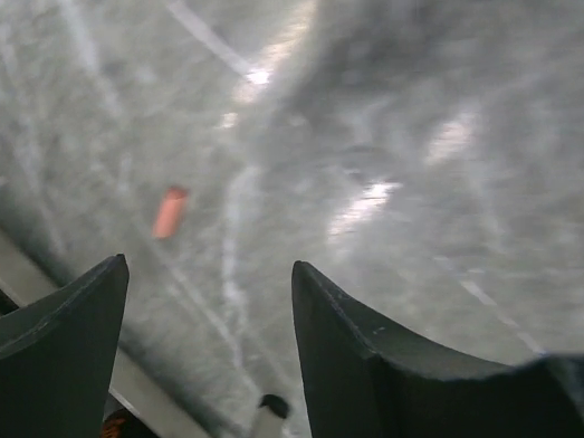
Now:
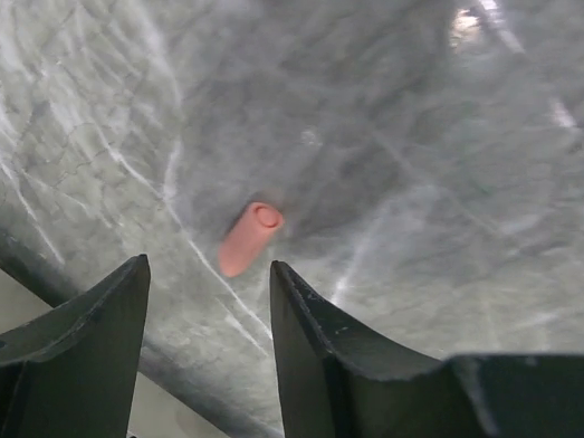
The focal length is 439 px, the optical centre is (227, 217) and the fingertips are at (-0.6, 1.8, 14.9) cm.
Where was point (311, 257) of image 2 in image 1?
[208, 225]
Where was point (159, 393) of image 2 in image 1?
[122, 364]
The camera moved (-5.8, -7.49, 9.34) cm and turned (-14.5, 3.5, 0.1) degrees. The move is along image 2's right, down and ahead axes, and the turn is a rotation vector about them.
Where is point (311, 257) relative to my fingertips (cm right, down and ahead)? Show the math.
Same point in image 1: (208, 225)
Lens distortion: small
Without the rotation = (208, 225) rotated by (14.5, -3.5, -0.1) degrees = (180, 112)
Disparity in y = 112 - 257 = -145 px
Pixels from centre = 112 - 217 = -105 px
Depth = (focal length × move down - pixels from centre × move ahead) / disparity = (439 × (-7.49) - (-105) × 9.34) / (-145) = (-3288.11 - (-980.7)) / (-145) = -2307.41 / (-145) = 15.9 cm
Right of the camera = (x - centre x) × depth / focal length = (311 - 227) × 15.9 / 439 = 3.0 cm
Down from the camera = (y - centre y) × depth / focal length = (257 - 217) × 15.9 / 439 = 1.4 cm
Offset = (right, down, depth) - fingertips = (3.0, 1.4, 15.9) - (-0.6, 1.8, 14.9) = (3.6, -0.4, 1.0) cm
If I closed now, would that point be between the fingertips? maybe
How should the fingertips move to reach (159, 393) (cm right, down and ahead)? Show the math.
Same point in image 1: (122, 364)
Lens distortion: small
Without the rotation = (122, 364) rotated by (14.5, -3.5, -0.1) degrees = (99, 249)
Disparity in y = 249 - 393 = -144 px
Pixels from centre = 249 - 217 = 32 px
Depth = (focal length × move down - pixels from centre × move ahead) / disparity = (439 × (-7.49) - 32 × 9.34) / (-144) = (-3288.11 - 298.88) / (-144) = -3586.99 / (-144) = 24.9 cm
Right of the camera = (x - centre x) × depth / focal length = (159 - 227) × 24.9 / 439 = -3.9 cm
Down from the camera = (y - centre y) × depth / focal length = (393 - 217) × 24.9 / 439 = 10.0 cm
Offset = (right, down, depth) - fingertips = (-3.9, 10.0, 24.9) - (-0.6, 1.8, 14.9) = (-3.3, 8.2, 10.0) cm
If I closed now, would that point be between the fingertips? no
